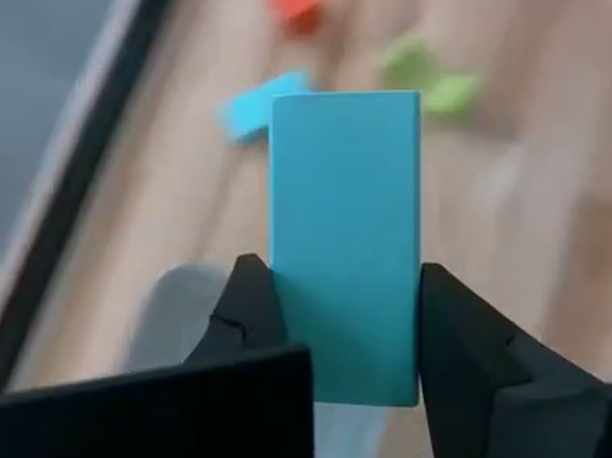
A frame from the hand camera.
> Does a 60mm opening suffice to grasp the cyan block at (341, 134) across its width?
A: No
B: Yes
B
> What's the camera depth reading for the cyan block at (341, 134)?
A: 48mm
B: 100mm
B
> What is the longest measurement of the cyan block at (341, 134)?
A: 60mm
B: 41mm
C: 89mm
A
